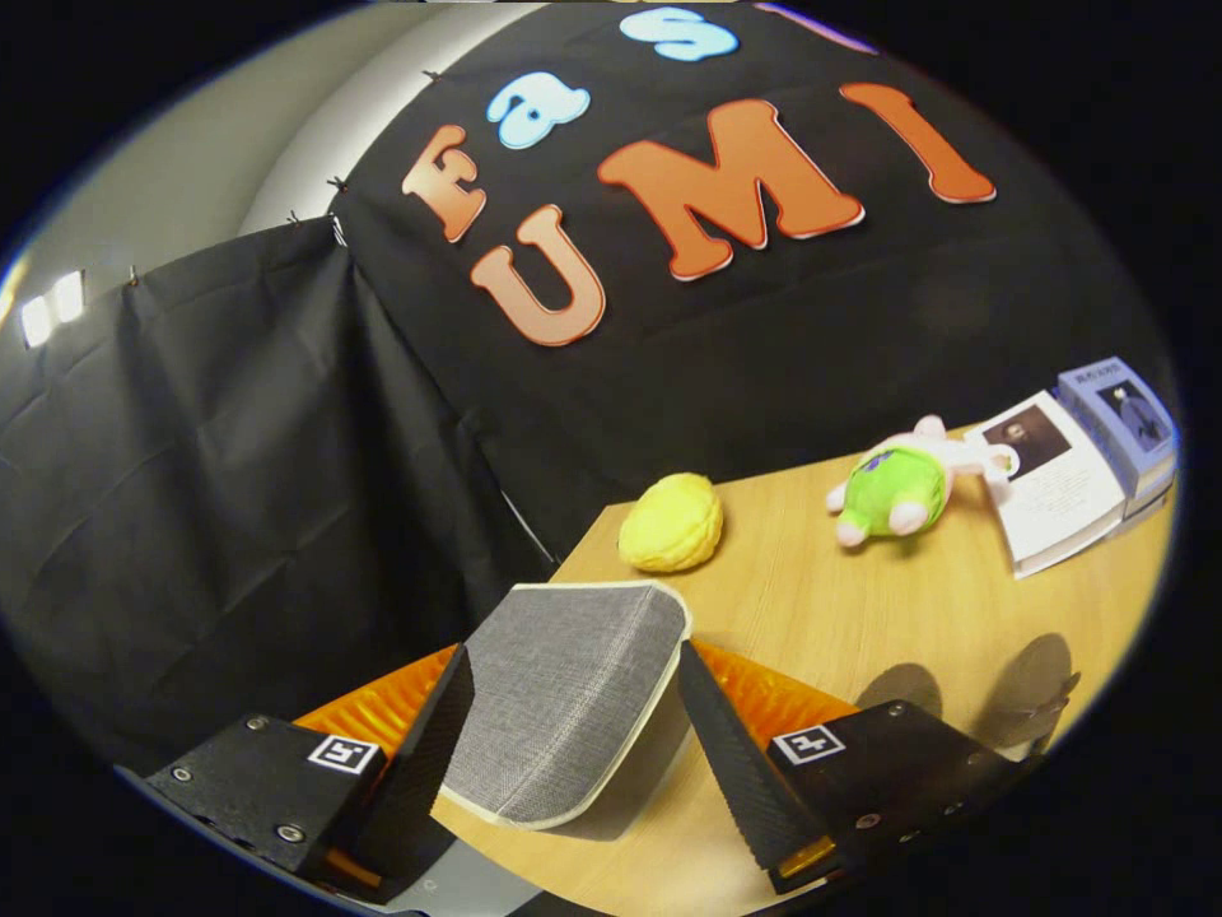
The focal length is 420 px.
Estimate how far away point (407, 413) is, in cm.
104.3
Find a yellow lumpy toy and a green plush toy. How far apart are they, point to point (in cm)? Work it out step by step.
Yellow lumpy toy: pixel (672, 522), depth ≈ 55.6 cm
Green plush toy: pixel (899, 490), depth ≈ 33.2 cm
Difference in the image plane ≈ 20.5 cm
Depth difference = 55.6 - 33.2 = 22.4 cm
Distance = √(difference in the image plane² + depth difference²) = √(20.5² + 22.4²) = 30.4 cm
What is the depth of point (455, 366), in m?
1.112
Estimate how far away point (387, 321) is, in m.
1.085
